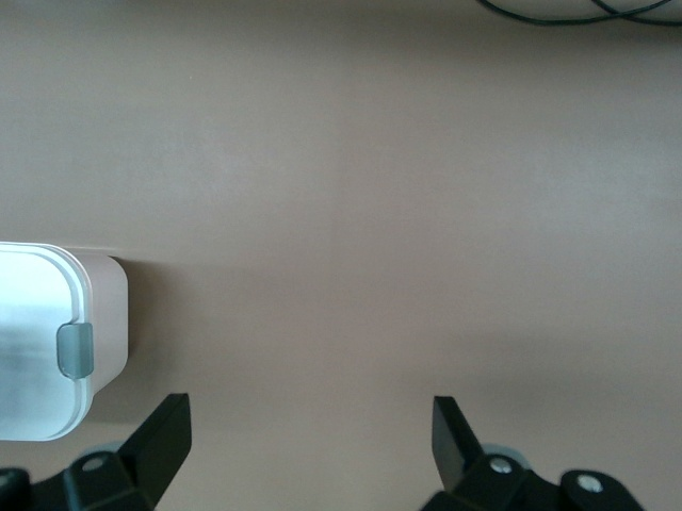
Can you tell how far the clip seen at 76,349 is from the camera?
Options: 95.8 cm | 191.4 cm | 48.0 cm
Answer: 48.0 cm
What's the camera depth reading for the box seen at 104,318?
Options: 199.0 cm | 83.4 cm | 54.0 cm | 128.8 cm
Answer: 54.0 cm
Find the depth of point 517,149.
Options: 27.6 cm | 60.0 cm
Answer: 60.0 cm
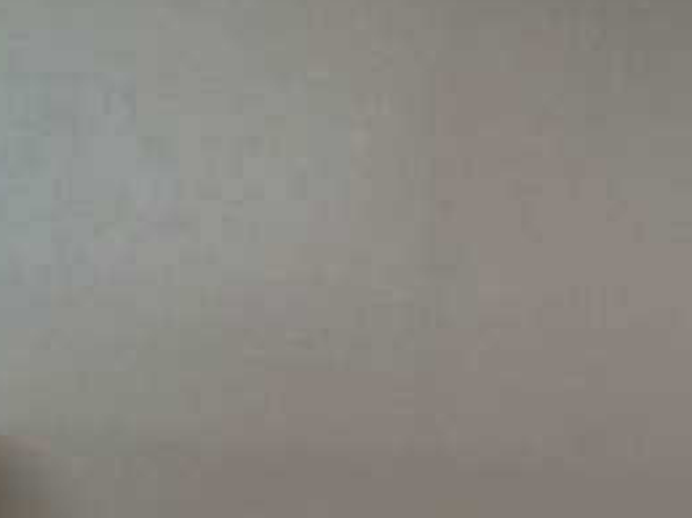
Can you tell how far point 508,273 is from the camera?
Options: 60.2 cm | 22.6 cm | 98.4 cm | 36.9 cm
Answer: 60.2 cm
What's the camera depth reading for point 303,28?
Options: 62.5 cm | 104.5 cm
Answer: 62.5 cm
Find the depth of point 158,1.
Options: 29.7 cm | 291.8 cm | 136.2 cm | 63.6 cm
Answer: 63.6 cm
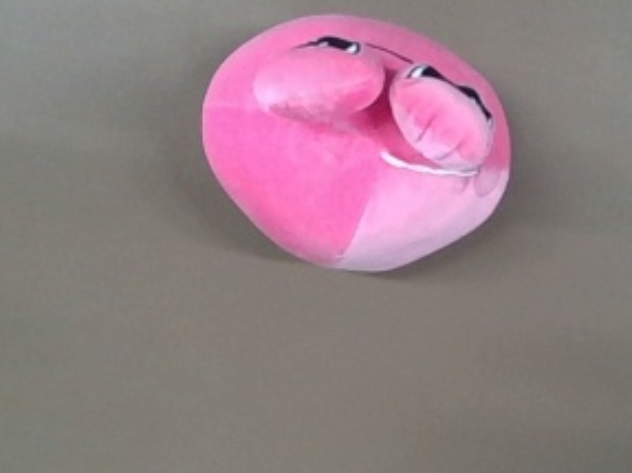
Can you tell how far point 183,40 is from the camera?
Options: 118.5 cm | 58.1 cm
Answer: 58.1 cm
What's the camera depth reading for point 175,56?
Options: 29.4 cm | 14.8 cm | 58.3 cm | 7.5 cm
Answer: 58.3 cm
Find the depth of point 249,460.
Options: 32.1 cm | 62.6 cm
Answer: 62.6 cm
